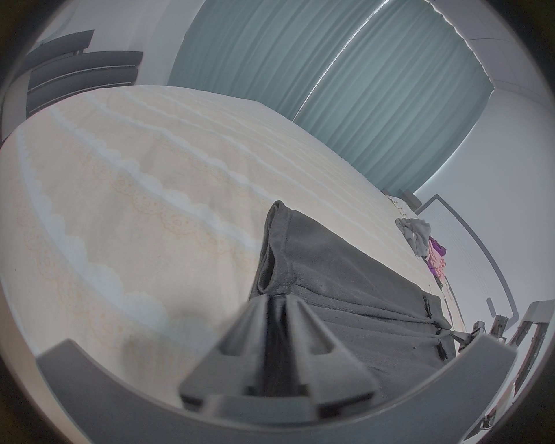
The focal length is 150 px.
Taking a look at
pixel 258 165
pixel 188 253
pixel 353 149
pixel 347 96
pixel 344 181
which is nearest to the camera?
pixel 188 253

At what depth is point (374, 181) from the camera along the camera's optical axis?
1.534m

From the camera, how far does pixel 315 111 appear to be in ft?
4.010

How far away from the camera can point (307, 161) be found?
373mm

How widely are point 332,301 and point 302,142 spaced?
0.575 metres

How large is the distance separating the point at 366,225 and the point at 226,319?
0.328 metres

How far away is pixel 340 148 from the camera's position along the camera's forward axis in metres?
1.396

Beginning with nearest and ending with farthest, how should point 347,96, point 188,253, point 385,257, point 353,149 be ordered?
point 188,253
point 385,257
point 347,96
point 353,149

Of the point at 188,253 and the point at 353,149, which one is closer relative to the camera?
the point at 188,253

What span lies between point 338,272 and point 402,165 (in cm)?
193.5

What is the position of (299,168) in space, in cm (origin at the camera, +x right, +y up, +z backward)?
(4.7, 11.4, -30.0)

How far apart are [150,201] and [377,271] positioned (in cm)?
26.2

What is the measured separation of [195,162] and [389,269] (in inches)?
11.97

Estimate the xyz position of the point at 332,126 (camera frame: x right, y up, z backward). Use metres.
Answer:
(0.544, 0.955, -1.273)

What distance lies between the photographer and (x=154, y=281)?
62mm

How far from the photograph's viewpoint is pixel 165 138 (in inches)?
5.34

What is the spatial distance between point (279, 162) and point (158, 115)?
21.9cm

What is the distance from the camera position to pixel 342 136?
4.315ft

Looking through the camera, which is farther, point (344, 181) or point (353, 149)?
point (353, 149)

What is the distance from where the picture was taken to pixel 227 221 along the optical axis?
117 mm

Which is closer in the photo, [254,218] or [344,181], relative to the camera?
[254,218]

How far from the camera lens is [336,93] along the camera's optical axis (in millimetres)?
1068

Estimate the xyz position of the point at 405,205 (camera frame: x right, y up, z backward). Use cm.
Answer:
(120.0, 16.7, -113.7)
